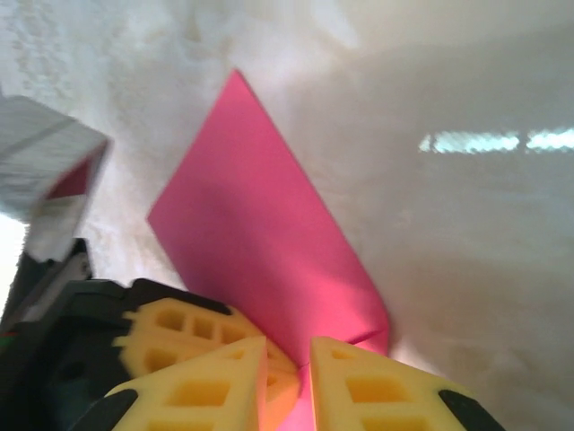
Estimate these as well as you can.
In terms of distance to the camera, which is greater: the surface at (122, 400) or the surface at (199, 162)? surface at (199, 162)
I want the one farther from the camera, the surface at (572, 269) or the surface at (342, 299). surface at (342, 299)
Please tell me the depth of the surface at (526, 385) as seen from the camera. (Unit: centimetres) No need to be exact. 7
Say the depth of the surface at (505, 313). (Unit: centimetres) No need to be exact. 7
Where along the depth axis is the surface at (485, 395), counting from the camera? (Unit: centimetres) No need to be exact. 8
